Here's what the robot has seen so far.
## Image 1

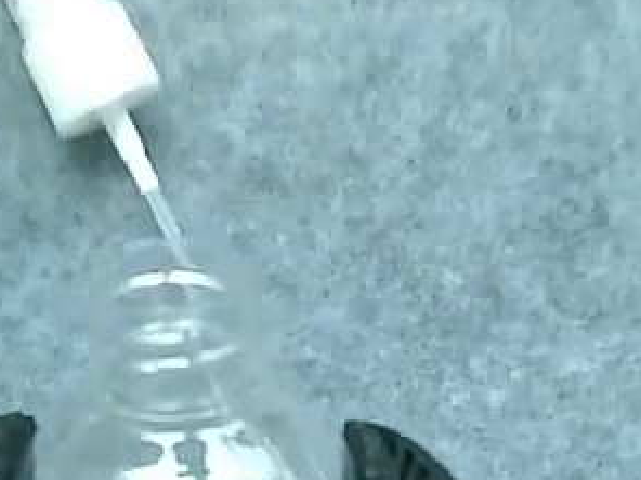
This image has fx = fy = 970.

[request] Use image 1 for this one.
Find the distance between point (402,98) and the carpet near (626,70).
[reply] 2 inches.
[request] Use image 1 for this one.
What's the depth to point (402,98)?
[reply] 9 inches.
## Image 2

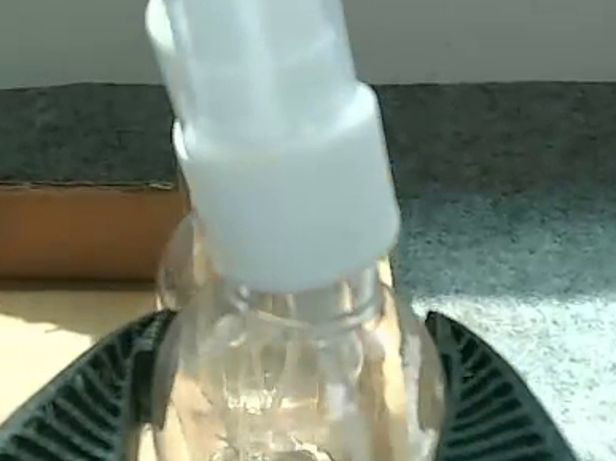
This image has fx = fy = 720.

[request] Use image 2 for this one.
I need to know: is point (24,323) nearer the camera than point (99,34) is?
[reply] Yes.
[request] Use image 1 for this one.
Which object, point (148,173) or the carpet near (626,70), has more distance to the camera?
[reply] The carpet near (626,70).
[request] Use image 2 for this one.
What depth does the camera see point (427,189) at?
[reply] 12 inches.
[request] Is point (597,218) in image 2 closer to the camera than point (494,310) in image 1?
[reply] No.
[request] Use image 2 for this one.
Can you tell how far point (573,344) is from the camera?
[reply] 9 inches.
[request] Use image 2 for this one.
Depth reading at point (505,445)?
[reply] 4 inches.
